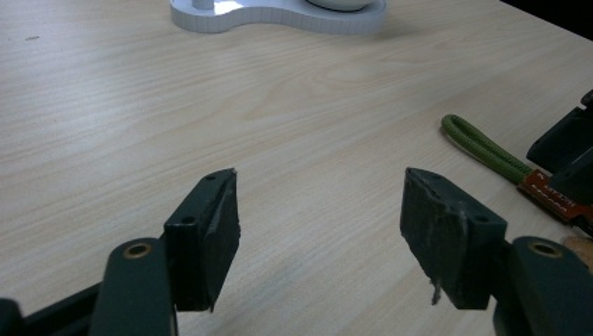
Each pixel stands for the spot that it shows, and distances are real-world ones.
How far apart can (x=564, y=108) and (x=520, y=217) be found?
0.178 meters

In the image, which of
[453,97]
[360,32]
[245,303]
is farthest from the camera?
[360,32]

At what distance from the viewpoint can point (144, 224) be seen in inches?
5.53

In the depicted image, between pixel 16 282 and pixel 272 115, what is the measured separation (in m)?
0.152

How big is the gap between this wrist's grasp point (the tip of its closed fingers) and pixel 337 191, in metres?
0.061

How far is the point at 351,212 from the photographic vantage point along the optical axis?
0.539 ft

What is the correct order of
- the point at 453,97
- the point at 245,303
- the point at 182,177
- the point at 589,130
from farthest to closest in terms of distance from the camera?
the point at 453,97
the point at 589,130
the point at 182,177
the point at 245,303

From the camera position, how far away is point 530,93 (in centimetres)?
29.5

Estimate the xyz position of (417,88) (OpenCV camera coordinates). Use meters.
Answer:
(0.106, -0.069, 0.264)

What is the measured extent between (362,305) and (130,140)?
151mm

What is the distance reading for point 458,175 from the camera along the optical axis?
0.197 metres

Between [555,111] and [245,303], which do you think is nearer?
[245,303]

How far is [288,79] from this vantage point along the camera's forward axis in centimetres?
24.1

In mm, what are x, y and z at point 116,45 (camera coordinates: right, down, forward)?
(-140, -96, 235)

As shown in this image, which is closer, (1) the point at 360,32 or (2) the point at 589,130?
(2) the point at 589,130

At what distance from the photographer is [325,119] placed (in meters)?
0.214

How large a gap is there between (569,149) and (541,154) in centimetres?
1.4

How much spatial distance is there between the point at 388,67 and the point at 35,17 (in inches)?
11.75

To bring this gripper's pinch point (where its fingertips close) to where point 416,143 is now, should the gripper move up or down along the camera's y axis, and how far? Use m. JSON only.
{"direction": "up", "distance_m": 0.025}

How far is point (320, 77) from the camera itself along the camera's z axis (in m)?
0.251

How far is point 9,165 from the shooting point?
150 millimetres

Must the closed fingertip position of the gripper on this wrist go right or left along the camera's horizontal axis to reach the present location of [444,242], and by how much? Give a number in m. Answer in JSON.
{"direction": "right", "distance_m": 0.028}

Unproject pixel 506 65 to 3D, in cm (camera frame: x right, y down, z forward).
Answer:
(23.1, -11.3, 32.9)

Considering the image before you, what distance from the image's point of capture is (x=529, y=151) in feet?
0.682

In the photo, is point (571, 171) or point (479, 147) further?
point (479, 147)

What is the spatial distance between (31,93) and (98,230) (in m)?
0.117

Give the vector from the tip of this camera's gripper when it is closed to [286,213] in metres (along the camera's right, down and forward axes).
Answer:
(-0.015, 0.016, 0.044)
